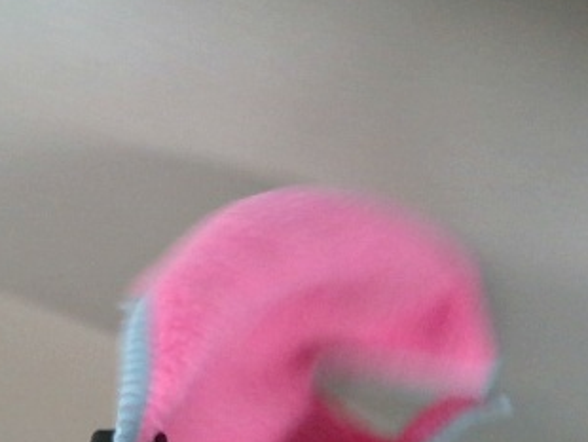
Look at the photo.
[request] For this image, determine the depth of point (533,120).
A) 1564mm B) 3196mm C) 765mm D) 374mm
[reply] D
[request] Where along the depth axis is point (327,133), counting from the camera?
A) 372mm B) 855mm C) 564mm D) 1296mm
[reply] A
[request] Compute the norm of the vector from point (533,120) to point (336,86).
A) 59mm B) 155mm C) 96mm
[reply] C
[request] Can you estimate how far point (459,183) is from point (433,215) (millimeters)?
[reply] 20mm
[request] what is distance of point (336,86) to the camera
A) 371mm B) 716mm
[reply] A
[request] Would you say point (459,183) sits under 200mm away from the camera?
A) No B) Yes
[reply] A
